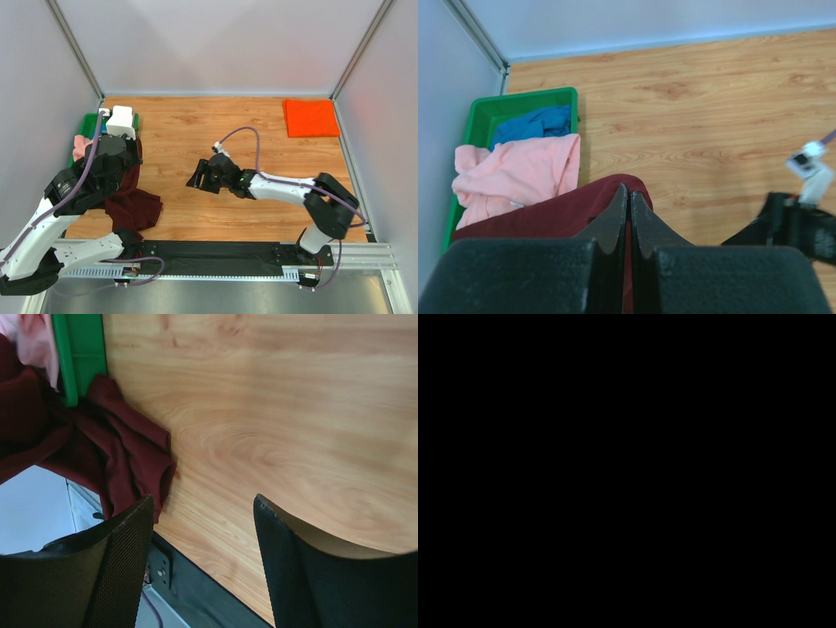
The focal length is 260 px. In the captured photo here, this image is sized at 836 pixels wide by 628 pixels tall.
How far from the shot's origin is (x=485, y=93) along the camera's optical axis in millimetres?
663

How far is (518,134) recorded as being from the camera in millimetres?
575

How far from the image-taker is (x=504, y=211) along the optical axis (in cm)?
45.2

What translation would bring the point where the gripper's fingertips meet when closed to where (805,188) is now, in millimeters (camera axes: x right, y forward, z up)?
(221, 169, -17)

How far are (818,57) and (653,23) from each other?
0.426 metres

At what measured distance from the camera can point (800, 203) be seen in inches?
12.07

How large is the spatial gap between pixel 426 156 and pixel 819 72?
0.882 meters

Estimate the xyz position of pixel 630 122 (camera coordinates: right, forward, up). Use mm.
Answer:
(-2, 603, 87)

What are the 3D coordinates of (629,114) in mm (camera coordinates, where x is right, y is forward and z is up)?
(-4, 611, 107)

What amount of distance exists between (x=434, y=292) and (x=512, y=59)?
32.40 inches

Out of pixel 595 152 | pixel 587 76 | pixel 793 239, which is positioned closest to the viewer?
pixel 793 239

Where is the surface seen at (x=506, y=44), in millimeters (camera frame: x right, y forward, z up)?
(-344, 690, 312)

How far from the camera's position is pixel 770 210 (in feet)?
1.024

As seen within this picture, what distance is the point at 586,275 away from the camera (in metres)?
0.032

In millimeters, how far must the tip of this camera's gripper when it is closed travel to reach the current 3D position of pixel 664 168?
406

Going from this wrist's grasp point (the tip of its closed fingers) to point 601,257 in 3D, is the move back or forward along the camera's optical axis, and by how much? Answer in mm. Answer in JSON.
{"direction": "back", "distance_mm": 108}

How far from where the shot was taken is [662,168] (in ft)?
1.798

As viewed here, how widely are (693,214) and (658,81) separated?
34.2 centimetres

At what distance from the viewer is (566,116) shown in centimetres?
57.9

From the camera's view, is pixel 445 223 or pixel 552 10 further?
pixel 552 10

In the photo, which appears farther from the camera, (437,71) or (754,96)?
(754,96)

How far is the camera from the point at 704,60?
2.173 ft

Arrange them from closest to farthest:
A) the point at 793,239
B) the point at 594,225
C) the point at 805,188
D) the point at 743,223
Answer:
the point at 594,225
the point at 793,239
the point at 805,188
the point at 743,223

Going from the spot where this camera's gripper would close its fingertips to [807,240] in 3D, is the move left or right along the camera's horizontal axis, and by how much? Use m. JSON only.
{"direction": "right", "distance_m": 0.208}

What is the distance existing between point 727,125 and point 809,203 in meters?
0.298

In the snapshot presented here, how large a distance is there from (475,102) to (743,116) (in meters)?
0.616

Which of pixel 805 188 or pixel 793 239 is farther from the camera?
pixel 805 188
